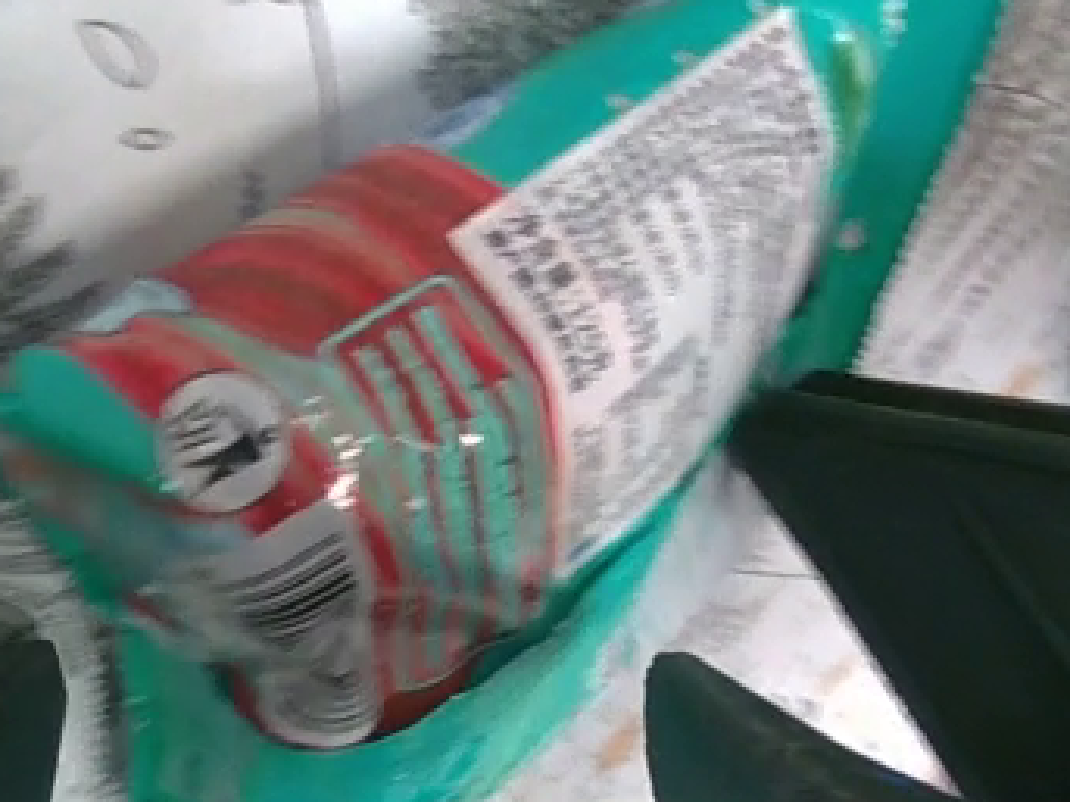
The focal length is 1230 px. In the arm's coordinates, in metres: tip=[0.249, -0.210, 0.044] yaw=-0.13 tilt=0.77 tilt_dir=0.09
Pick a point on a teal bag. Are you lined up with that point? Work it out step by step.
Teal bag: at (837, 48)
Spot straight below the gripper: (348, 677)
Offset right in the picture: about 0.082 m
Offset up in the picture: about 0.056 m
Picture right, in the arm's axes = (cos(yaw), sin(yaw)) = (cos(-0.13), sin(-0.13)) = (0.992, -0.130)
Picture up, in the arm's axes = (-sin(yaw), cos(yaw)) = (0.130, 0.992)
Move = offset right * picture right + offset up * picture up = 0.082 * (0.992, -0.130) + 0.056 * (0.130, 0.992) = (0.089, 0.045) m
Target = tip + move = (0.249, -0.210) + (0.089, 0.045) = (0.338, -0.165) m
Distance to move = sqrt(0.089^2 + 0.045^2) = 0.100 m
Lined up (within 0.02 m)? 0.100 >= 0.02, so no
